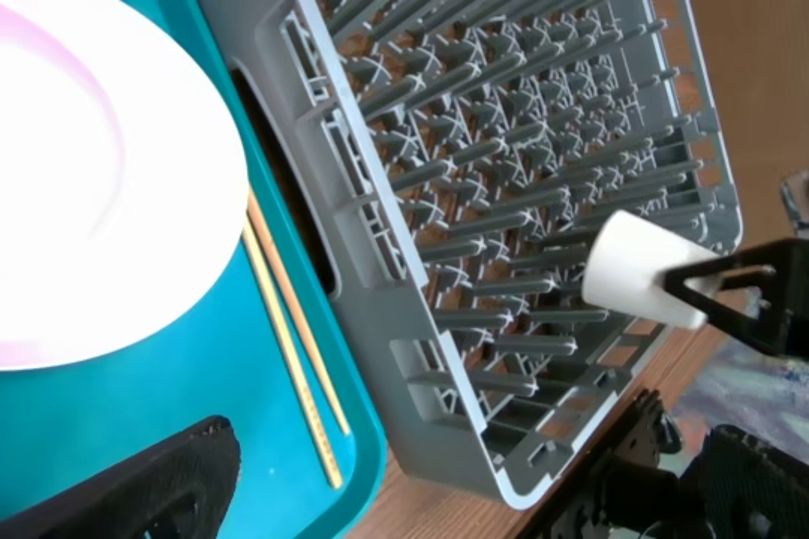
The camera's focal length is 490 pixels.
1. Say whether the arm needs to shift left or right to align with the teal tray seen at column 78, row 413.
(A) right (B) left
B
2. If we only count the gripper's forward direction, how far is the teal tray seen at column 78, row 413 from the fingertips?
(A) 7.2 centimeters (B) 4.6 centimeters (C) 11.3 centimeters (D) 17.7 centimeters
C
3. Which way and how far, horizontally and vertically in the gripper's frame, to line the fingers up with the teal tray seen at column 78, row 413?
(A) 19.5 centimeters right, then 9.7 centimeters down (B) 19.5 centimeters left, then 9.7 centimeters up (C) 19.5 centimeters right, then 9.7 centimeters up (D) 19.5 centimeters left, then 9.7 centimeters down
D
